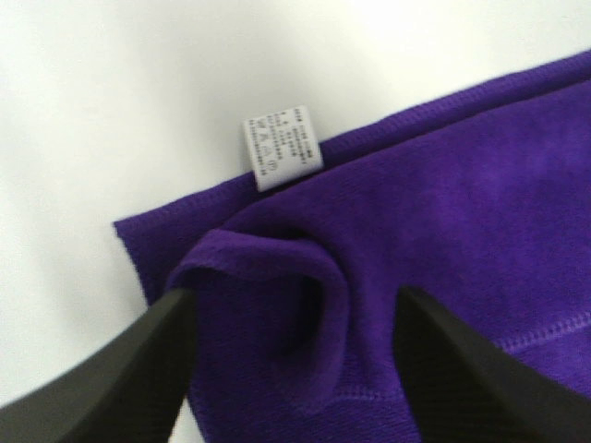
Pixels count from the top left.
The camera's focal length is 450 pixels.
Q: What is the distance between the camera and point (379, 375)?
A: Around 16.5 cm.
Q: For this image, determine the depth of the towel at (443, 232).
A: Around 17.2 cm.
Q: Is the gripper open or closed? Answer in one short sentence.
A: The gripper is open.
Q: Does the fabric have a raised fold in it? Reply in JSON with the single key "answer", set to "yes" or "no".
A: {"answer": "yes"}
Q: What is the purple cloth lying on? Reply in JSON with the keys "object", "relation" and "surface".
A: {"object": "purple cloth", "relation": "on", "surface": "white surface"}
